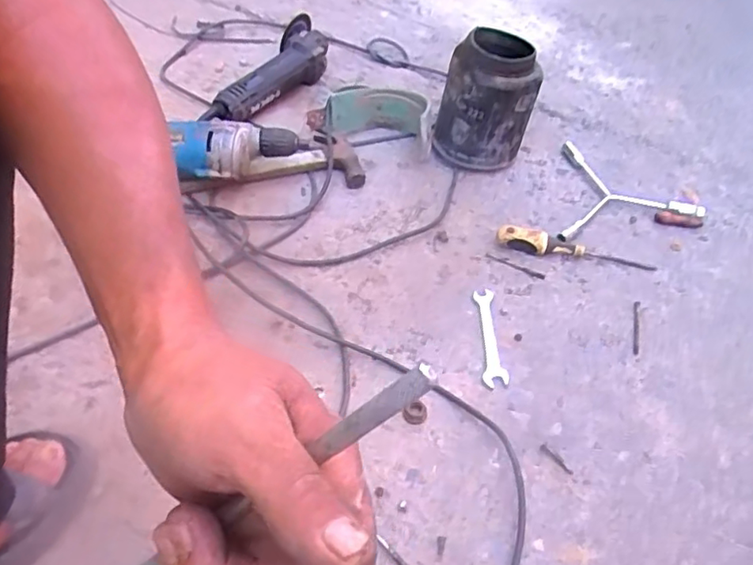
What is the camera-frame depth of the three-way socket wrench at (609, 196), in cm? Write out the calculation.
Opposite edges: (561, 147), (704, 217)
True size across the line of sight ≈ 23.6 cm
Size in the image = √((704 - 561)² + (217 - 147)²) = 159 px
Focal length ≈ 610 px
Distance = focal length · true size / size in the image = 610 · 23.6 / 159 = 90.5 cm
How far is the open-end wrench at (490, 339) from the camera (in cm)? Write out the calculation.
Opposite edges: (475, 290), (493, 389)
True size across the line of sight ≈ 12.0 cm
Size in the image = √((493 - 475)² + (389 - 290)²) = 101 px
Distance = focal length · true size / size in the image = 610 · 12.0 / 101 = 72.5 cm
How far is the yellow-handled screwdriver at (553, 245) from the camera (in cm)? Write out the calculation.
Opposite edges: (496, 235), (655, 267)
True size across the line of sight ≈ 22.1 cm
Size in the image = √((655 - 496)² + (267 - 235)²) = 162 px
Distance = focal length · true size / size in the image = 610 · 22.1 / 162 = 83.2 cm
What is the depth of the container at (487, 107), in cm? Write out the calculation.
Opposite edges: (507, 31), (461, 168)
True size across the line of sight ≈ 22.0 cm
Size in the image = √((507 - 461)² + (168 - 31)²) = 145 px
Distance = focal length · true size / size in the image = 610 · 22.0 / 145 = 92.6 cm
